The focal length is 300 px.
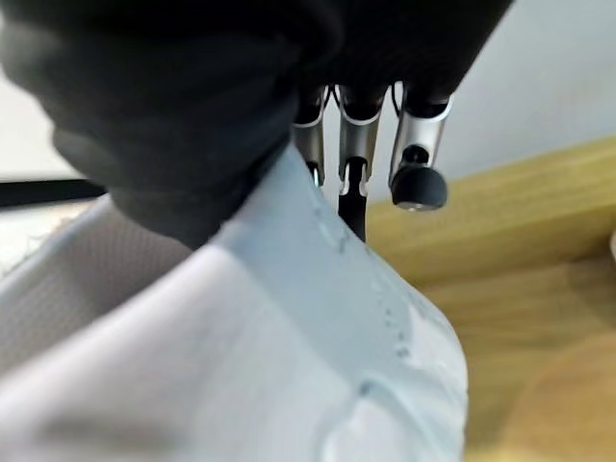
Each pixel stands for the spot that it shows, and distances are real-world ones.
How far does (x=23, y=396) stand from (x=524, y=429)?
19.7 centimetres

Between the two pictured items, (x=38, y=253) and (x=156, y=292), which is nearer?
(x=156, y=292)

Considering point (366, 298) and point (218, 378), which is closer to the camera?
point (218, 378)

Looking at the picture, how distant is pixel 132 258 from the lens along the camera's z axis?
3.30 inches

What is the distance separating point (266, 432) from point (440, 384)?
64 millimetres

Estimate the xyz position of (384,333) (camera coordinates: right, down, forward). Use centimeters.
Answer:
(2.4, 2.3, 8.0)

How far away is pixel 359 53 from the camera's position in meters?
0.064

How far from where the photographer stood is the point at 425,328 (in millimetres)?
97

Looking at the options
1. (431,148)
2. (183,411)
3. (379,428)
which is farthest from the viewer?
(431,148)

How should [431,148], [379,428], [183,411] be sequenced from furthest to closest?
1. [431,148]
2. [379,428]
3. [183,411]

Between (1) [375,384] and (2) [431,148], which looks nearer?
(1) [375,384]

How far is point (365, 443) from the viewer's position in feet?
0.212

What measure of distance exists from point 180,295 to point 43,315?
2.23 inches

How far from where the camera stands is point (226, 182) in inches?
2.35

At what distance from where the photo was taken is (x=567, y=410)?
145 millimetres

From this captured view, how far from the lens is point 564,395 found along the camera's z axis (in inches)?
5.95

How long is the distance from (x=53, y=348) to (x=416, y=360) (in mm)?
96

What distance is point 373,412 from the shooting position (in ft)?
0.221

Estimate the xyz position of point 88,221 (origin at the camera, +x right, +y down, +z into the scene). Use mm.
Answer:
(-57, -7, 84)

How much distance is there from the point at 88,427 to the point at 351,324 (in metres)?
0.051

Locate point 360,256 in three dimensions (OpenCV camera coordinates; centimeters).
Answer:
(1.8, 0.3, 8.1)

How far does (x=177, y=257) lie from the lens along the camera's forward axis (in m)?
0.083

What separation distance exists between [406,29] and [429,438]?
3.83 inches
